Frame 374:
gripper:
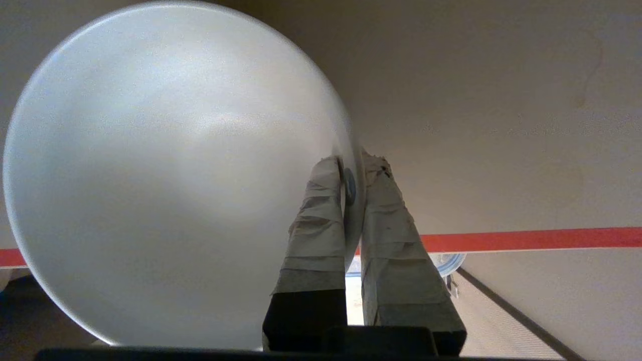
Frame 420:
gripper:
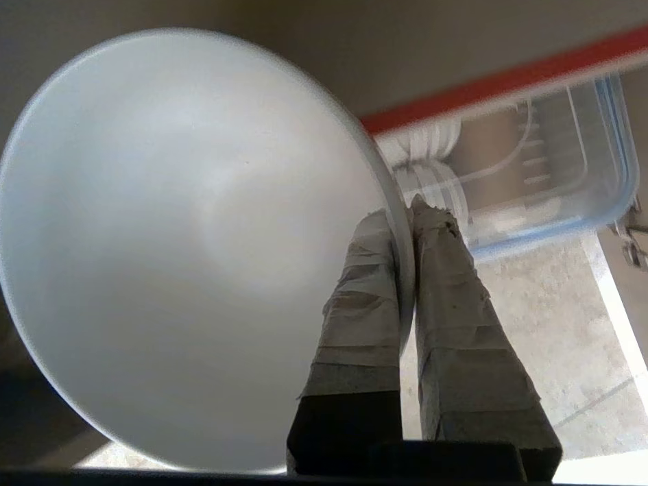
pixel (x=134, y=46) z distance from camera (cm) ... 11.2
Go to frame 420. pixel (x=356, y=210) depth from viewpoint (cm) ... 14.3
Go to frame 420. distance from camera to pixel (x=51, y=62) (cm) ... 21.7
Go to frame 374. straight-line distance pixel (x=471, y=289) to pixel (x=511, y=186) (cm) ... 29.3
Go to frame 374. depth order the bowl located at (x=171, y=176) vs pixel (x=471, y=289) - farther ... pixel (x=471, y=289)
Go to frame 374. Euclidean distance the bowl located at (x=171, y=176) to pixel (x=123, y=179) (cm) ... 2.0
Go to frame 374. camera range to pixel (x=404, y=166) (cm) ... 15.8
